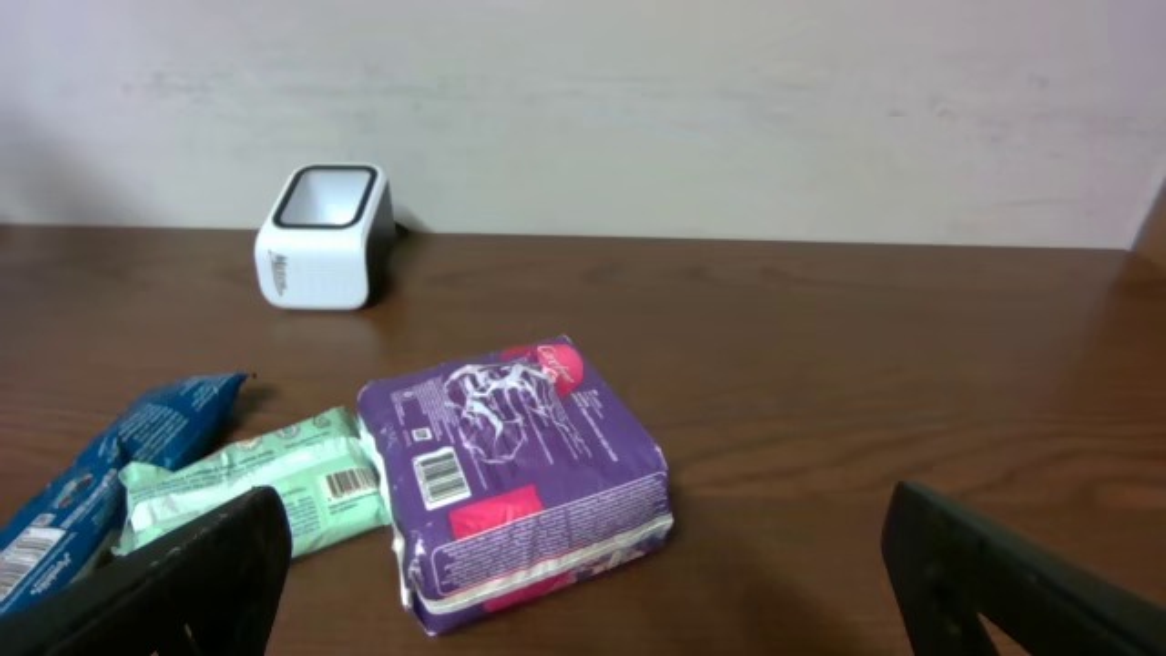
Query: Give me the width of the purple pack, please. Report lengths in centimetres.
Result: 11.7 centimeters
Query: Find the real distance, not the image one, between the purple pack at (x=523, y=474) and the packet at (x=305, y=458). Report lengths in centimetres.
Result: 11.7 centimeters
